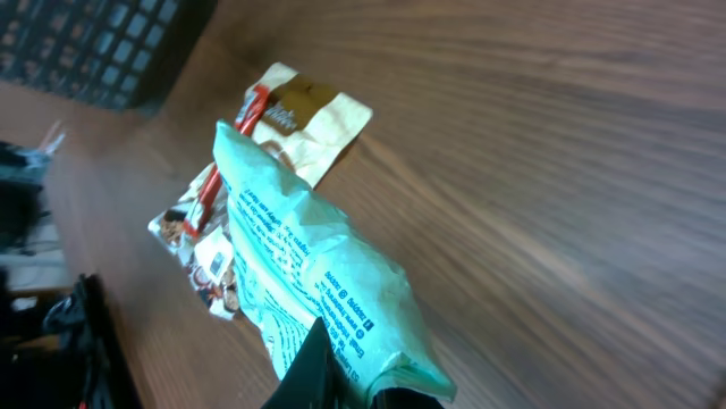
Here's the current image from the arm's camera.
**Question:** Work out how far the spot at pixel x=281, y=353 is from the camera's viewpoint.
**Answer:** 4.5 inches

**Question:** Checking: how far is the spot at pixel x=660, y=92 from my camera right now?
**Answer:** 7.8 inches

**Question:** i need the depth for the spot at pixel x=440, y=131
**Answer:** 10.5 inches

**Question:** How much distance lies between the spot at pixel x=681, y=113 and the spot at pixel x=440, y=131, point to point?
**Answer:** 5.2 inches

**Question:** Need depth of the spot at pixel x=312, y=372 from the camera.
**Answer:** 2.6 inches

**Question:** Guess how far the spot at pixel x=681, y=113 is from the lens.
**Answer:** 7.5 inches

**Question:** Need to know the nearer one: the spot at pixel x=573, y=216 or the spot at pixel x=197, y=277.
**Answer:** The spot at pixel x=573, y=216

**Question:** Could you work out the distance between the spot at pixel x=660, y=92 and the spot at pixel x=312, y=372?
**Answer:** 9.2 inches

